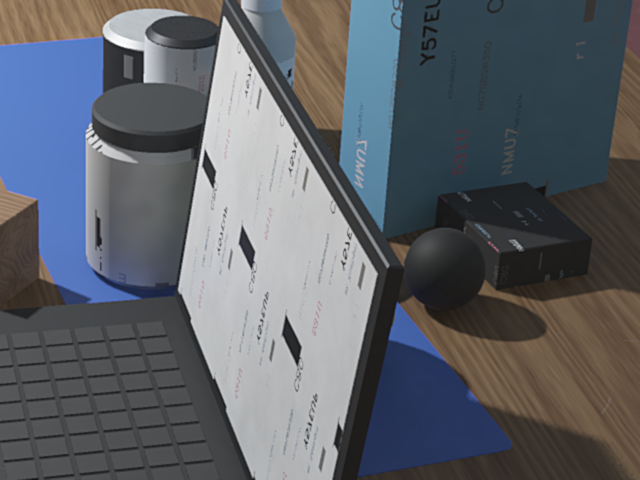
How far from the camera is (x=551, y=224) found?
123.3 cm

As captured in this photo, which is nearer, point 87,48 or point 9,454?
point 9,454

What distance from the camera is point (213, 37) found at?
3.981ft

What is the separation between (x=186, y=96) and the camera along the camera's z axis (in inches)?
46.22

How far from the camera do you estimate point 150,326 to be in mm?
1112

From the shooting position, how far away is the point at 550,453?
1041 millimetres

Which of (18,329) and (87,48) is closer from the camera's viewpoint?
(18,329)

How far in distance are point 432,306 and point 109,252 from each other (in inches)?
8.26

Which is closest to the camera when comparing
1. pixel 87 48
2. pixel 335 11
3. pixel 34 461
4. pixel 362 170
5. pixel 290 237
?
pixel 290 237

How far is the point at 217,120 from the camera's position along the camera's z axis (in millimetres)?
1064

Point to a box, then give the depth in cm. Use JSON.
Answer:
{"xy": [517, 234], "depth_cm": 121.6}

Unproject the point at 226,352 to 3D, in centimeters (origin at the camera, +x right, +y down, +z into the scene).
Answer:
(-5.3, 6.3, 102.6)

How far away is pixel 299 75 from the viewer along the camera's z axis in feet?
4.946

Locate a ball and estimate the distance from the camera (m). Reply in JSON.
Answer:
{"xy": [444, 269], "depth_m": 1.145}

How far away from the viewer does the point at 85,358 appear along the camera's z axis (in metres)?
1.075

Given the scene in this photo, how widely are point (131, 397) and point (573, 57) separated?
437 mm

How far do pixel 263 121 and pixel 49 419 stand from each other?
0.208m

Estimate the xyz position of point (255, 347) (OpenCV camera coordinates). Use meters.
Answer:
(-0.034, 0.057, 0.971)

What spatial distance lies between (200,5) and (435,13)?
18.93 inches
